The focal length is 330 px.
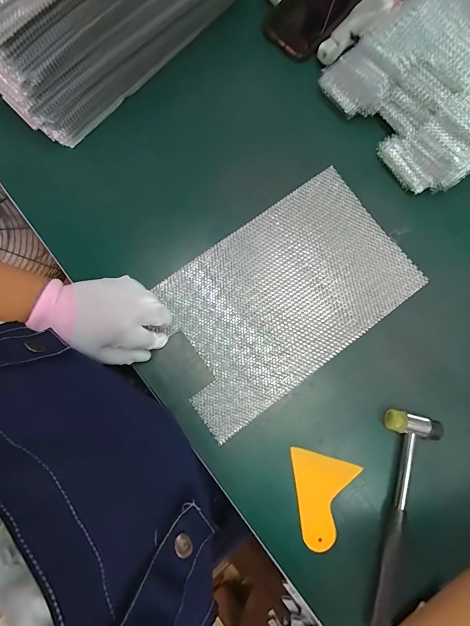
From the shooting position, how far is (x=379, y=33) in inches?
16.09

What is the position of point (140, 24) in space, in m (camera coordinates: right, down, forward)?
(-0.117, -0.356, 0.408)

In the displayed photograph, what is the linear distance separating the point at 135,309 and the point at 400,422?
1.064 feet

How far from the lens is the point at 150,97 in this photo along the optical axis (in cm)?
47.3

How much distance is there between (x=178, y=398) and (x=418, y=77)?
0.491m

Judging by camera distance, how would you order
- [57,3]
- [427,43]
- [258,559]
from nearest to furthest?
[57,3] → [427,43] → [258,559]

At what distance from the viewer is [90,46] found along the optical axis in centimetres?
38.0

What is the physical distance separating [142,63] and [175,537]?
545 millimetres

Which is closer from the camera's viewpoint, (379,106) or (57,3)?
(57,3)

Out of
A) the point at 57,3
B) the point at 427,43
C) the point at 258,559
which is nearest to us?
the point at 57,3

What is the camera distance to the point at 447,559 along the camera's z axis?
1.184 feet

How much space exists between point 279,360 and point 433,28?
446 mm

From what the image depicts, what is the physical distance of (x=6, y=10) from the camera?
1.043 feet

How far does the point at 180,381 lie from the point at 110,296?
12.9 centimetres

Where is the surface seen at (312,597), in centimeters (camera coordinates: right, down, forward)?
(8.2, 30.3, 35.2)

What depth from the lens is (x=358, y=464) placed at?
389mm

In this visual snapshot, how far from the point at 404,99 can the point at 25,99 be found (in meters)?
0.458

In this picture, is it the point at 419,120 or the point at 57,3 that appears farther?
the point at 419,120

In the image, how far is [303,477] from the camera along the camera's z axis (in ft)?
1.263

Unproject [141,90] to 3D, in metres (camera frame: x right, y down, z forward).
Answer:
(-0.134, -0.317, 0.471)

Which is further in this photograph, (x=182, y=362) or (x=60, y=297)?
(x=182, y=362)

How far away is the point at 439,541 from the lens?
36.9 cm

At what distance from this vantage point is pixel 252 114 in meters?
0.487
